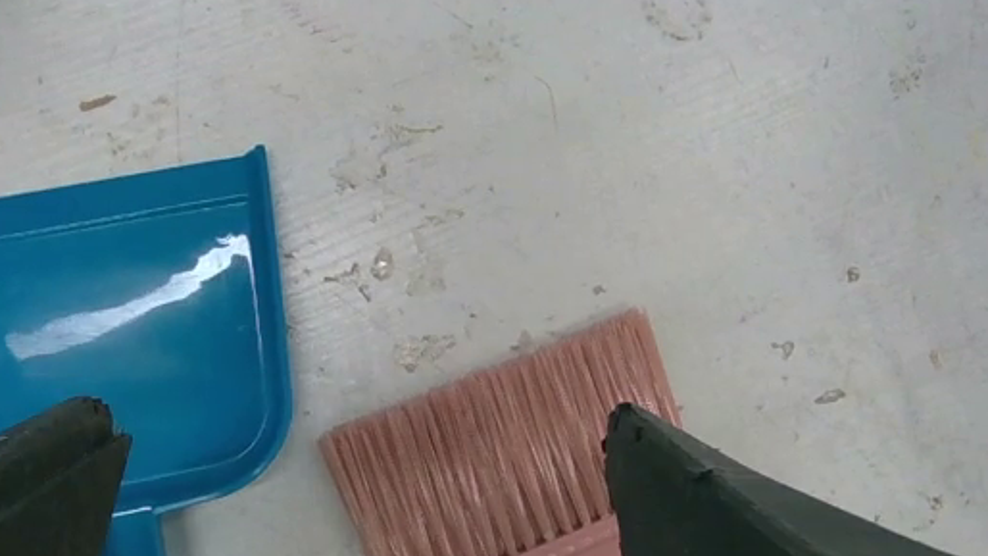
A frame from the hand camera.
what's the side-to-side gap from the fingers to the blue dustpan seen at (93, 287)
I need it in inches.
left: 3.7 inches
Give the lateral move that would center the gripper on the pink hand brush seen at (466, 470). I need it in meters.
right: 0.032 meters
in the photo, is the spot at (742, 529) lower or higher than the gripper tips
lower
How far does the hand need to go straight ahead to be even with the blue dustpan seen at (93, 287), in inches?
4.1 inches
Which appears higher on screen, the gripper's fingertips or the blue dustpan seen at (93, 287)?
the blue dustpan seen at (93, 287)
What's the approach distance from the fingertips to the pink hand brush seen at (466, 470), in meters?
0.060 meters
